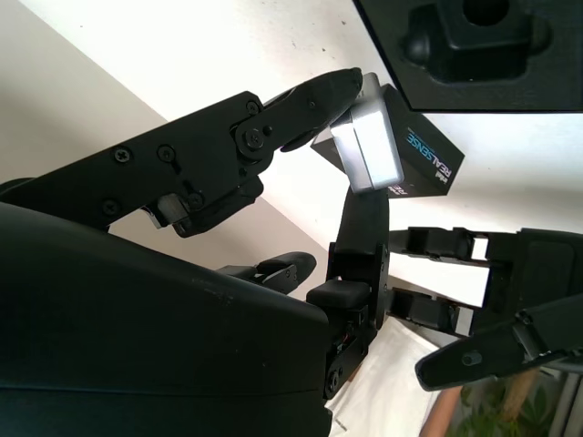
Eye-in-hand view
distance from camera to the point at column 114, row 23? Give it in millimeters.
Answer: 418
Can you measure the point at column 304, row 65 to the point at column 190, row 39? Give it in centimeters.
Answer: 13.9
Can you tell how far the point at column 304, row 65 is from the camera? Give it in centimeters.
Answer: 29.6
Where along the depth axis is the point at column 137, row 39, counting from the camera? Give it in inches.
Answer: 16.8
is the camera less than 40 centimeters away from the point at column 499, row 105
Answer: yes
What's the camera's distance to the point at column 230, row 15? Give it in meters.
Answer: 0.290
